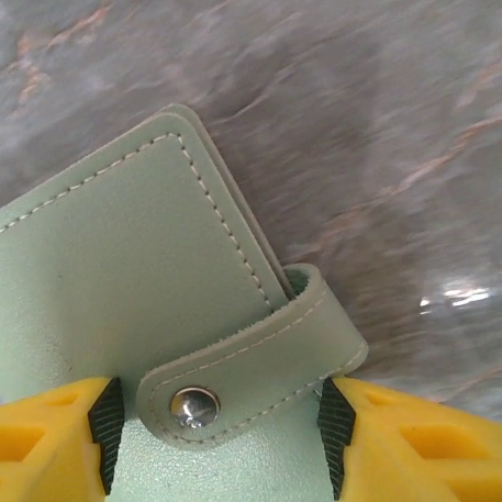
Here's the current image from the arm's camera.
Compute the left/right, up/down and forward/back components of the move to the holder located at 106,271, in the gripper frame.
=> left 24 millimetres, then up 27 millimetres, then forward 7 millimetres
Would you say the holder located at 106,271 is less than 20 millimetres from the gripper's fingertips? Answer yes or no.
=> no
